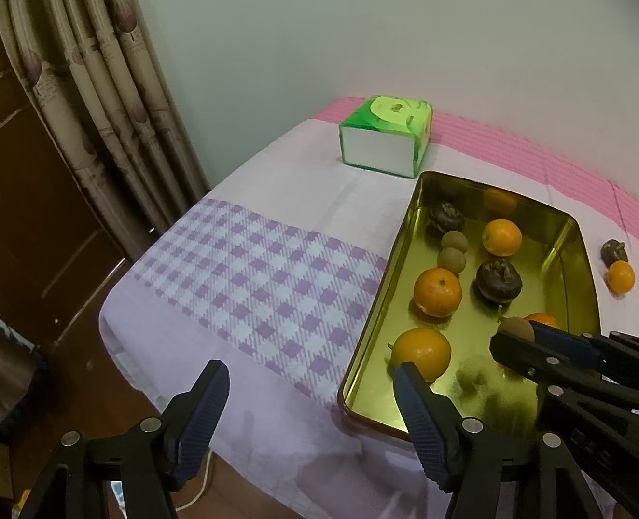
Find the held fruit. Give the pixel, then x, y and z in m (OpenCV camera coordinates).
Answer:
(518,330), at (0.115, 0.038, 0.140)

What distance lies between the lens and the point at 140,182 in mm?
881

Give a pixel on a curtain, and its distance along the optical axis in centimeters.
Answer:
[116,81], 65.3 centimeters

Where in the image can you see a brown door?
(10, 192)

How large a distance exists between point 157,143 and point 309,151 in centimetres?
77.6

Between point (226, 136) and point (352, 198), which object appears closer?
point (352, 198)

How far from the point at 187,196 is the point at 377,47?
923mm

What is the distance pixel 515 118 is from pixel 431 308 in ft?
1.433

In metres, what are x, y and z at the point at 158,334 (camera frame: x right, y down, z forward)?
(-0.145, 0.065, 0.234)

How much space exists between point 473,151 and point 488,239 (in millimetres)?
214

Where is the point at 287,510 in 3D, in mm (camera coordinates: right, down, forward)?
(-68, 559, 489)

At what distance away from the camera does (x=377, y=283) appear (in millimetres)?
246

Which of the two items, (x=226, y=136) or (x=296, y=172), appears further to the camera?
(x=226, y=136)

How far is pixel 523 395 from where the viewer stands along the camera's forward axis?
166 mm

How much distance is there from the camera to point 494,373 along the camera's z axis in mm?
182

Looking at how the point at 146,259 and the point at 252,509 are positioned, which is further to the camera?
the point at 252,509

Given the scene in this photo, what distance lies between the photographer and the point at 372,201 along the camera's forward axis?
1.041 ft

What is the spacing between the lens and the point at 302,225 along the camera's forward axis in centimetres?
30.4

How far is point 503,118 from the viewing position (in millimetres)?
414

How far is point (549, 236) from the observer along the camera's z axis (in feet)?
0.794
